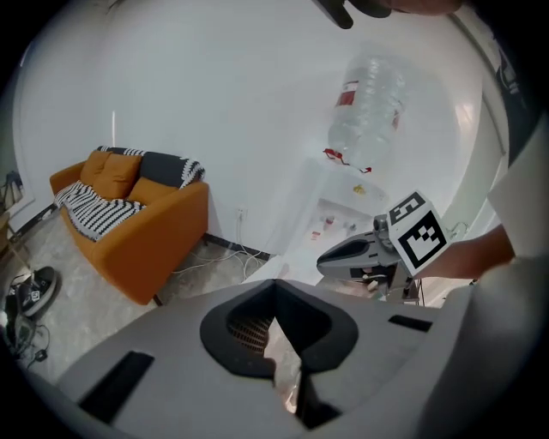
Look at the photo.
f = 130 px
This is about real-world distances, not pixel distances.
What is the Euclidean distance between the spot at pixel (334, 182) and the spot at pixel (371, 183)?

13.6 cm.

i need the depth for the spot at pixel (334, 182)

37.3 cm.

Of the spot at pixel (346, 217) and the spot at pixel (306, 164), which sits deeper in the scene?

The spot at pixel (306, 164).

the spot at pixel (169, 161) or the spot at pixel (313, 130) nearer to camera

The spot at pixel (313, 130).

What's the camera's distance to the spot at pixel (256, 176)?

69.4 cm.

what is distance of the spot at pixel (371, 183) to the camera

36.2 cm.

